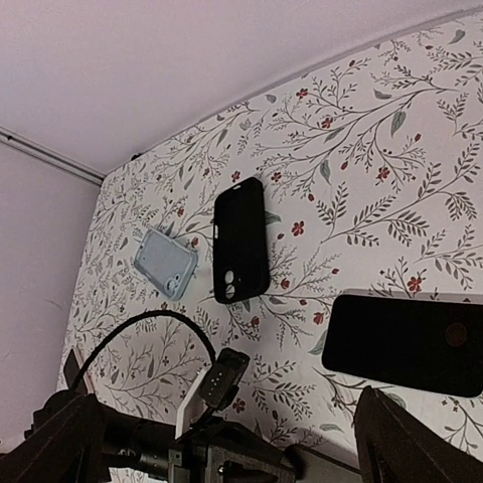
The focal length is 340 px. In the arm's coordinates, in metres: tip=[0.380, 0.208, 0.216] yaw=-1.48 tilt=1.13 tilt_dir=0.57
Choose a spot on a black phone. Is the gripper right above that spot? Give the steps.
Black phone: at (419, 344)
Going straight down, the gripper lands at: (410, 392)
Error right in the picture ≈ 0.014 m
Error up in the picture ≈ 0.036 m
Picture right, in the arm's axes = (cos(yaw), sin(yaw)) = (cos(-1.48), sin(-1.48)) = (0.091, -0.996)
Picture up, in the arm's axes = (-sin(yaw), cos(yaw)) = (0.996, 0.091)
Move = error right × picture right + error up × picture up = 0.014 × (0.091, -0.996) + 0.036 × (0.996, 0.091) = (0.037, -0.011) m
Goal = tip + move = (0.380, 0.208) + (0.037, -0.011) = (0.417, 0.197) m
Length of the move = √(0.037² + (-0.011)²) = 0.039 m
Lined up (within 0.02 m)? 0.039 ≥ 0.02, so no
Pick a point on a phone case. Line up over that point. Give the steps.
Phone case: at (166, 262)
Going straight down, the gripper lands at: (410, 392)
Error right in the picture ≈ -0.312 m
Error up in the picture ≈ 0.217 m
Picture right, in the arm's axes = (cos(yaw), sin(yaw)) = (cos(-1.48), sin(-1.48)) = (0.091, -0.996)
Picture up, in the arm's axes = (-sin(yaw), cos(yaw)) = (0.996, 0.091)
Move = error right × picture right + error up × picture up = -0.312 × (0.091, -0.996) + 0.217 × (0.996, 0.091) = (0.188, 0.330) m
Goal = tip + move = (0.380, 0.208) + (0.188, 0.330) = (0.568, 0.538) m
Length of the move = √(0.188² + 0.330²) = 0.380 m
Lined up before moving (within 0.02 m)? 0.380 ≥ 0.02, so no
